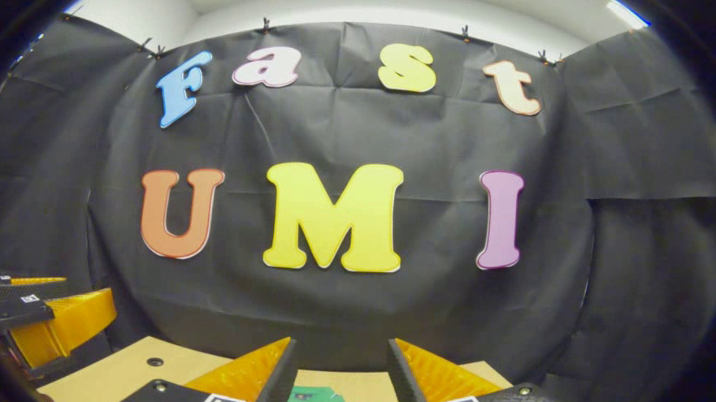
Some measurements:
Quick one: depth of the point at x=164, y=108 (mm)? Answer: 654 mm
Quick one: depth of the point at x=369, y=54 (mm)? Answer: 777 mm
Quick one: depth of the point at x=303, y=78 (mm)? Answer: 743 mm
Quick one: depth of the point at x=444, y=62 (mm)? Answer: 794 mm
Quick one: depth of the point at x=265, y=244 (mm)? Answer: 629 mm
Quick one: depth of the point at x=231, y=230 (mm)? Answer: 630 mm
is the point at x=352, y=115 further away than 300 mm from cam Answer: Yes
